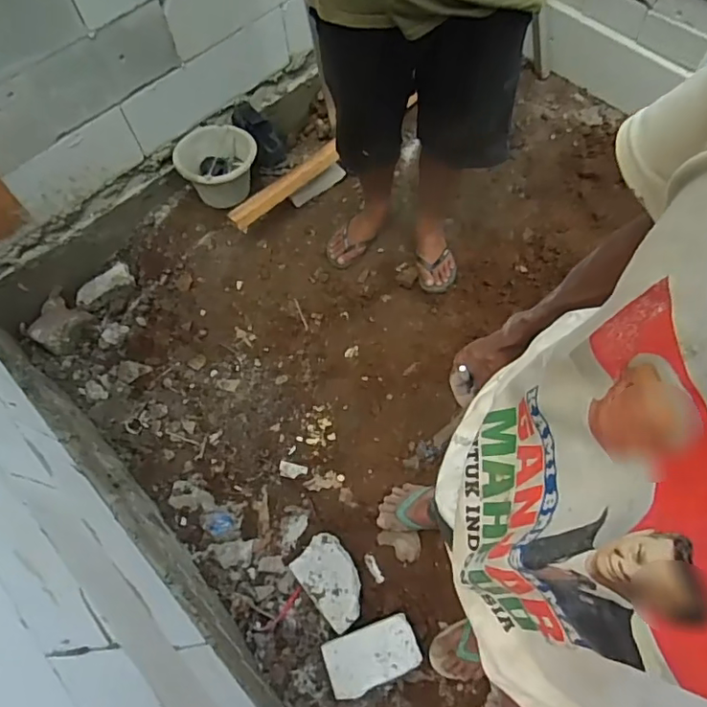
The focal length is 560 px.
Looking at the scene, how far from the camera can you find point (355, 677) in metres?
1.19

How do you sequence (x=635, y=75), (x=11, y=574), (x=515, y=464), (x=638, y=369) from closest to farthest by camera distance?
(x=638, y=369) < (x=515, y=464) < (x=11, y=574) < (x=635, y=75)

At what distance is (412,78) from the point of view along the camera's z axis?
1.15 m

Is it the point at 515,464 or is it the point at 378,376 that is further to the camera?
the point at 378,376

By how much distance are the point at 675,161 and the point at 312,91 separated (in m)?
1.85

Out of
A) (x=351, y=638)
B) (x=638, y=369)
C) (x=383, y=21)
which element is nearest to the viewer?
(x=638, y=369)

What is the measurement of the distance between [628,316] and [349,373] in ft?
4.44

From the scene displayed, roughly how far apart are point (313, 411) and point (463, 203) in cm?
79.3

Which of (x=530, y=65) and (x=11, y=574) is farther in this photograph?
(x=530, y=65)

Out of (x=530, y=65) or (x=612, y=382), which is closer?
(x=612, y=382)

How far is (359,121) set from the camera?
139.6 cm

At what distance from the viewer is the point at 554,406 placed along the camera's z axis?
0.38 m

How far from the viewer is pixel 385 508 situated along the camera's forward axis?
144.0 centimetres

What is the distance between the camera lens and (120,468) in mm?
1496

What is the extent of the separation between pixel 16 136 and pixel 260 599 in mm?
1362

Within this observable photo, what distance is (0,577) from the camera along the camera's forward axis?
2.178 ft

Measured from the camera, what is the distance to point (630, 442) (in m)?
0.29

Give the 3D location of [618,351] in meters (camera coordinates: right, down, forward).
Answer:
(0.140, -0.001, 0.296)

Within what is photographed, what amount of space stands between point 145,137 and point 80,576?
1380 mm

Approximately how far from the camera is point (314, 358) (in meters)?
1.69

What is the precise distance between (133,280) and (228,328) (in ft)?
1.18

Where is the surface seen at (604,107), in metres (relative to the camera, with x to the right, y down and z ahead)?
(0.829, -0.810, 1.839)

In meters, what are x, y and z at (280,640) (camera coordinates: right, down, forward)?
(-0.174, 0.682, 1.325)
